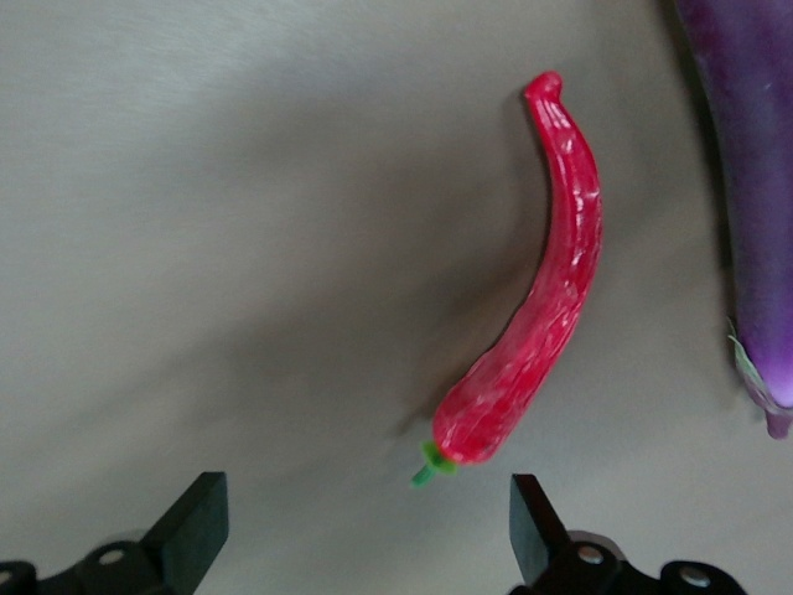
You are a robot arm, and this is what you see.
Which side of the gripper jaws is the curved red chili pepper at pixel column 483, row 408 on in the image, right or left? Right.
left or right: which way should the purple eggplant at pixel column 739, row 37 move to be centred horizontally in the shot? Left.
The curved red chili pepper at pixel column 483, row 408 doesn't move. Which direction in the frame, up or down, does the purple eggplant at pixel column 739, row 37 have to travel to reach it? Down.
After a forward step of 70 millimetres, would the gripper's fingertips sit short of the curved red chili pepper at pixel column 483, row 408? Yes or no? No.
